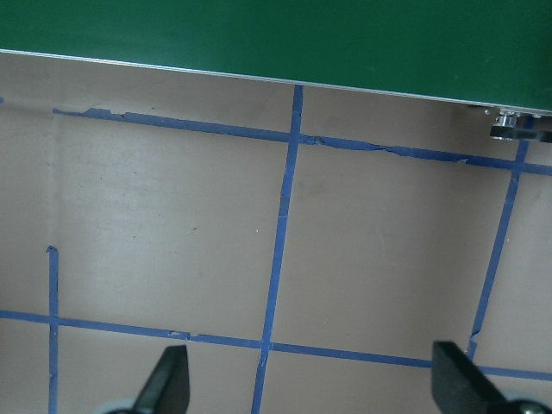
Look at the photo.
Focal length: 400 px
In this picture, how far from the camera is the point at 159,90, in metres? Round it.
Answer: Approx. 0.41 metres
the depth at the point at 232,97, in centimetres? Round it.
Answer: Approx. 41 centimetres
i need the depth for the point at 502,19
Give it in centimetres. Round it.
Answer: Approx. 32 centimetres
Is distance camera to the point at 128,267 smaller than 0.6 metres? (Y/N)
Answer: Y
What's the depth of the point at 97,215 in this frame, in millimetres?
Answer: Approx. 436 millimetres
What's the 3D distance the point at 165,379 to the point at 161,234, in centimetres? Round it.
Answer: Approx. 33 centimetres
